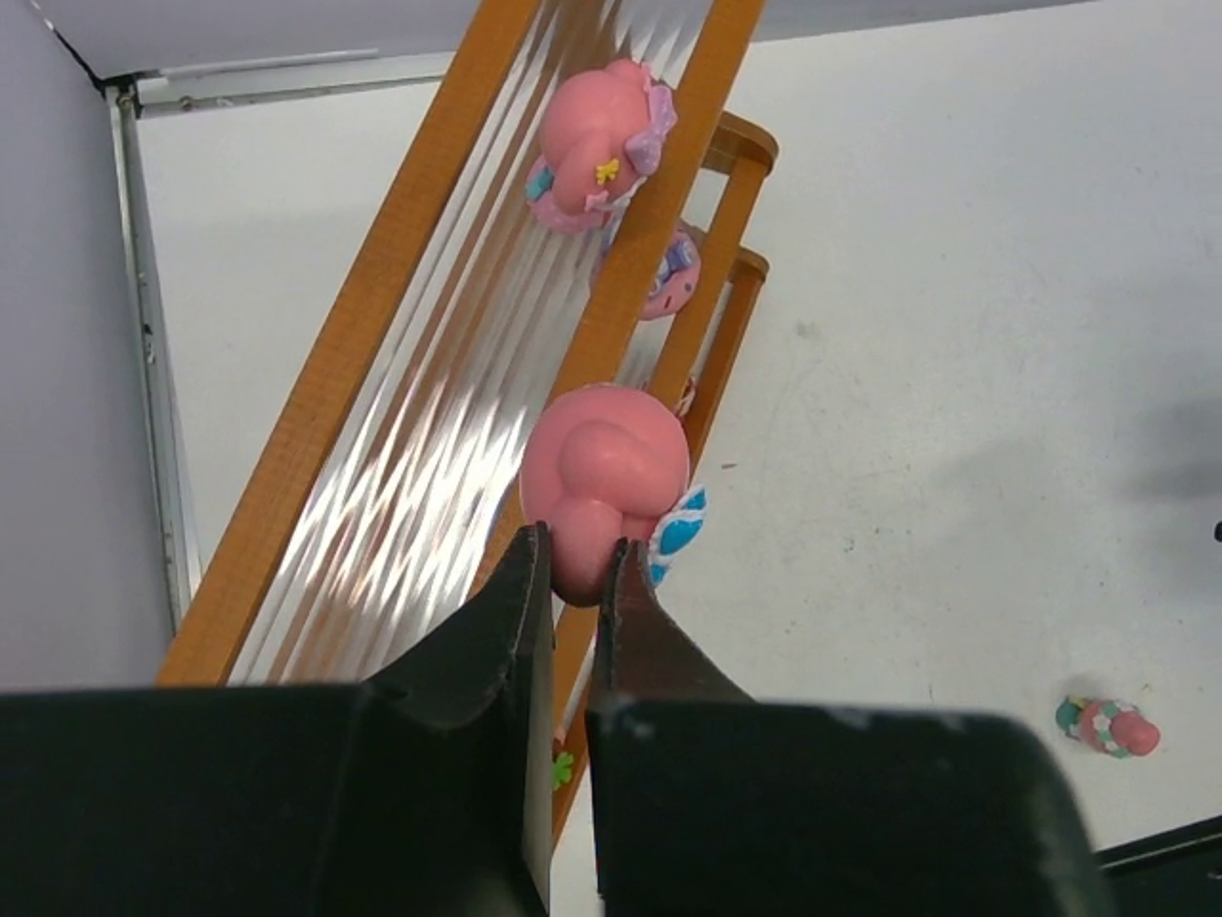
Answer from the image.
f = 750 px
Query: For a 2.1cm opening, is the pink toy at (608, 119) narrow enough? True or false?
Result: False.
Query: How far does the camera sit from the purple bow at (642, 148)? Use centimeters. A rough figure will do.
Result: Approximately 24cm.
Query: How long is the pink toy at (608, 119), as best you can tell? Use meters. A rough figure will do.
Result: Approximately 0.06m.
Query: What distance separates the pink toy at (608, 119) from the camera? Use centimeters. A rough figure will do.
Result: Approximately 23cm.
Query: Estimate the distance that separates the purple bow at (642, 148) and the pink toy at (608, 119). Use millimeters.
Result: Approximately 14mm.
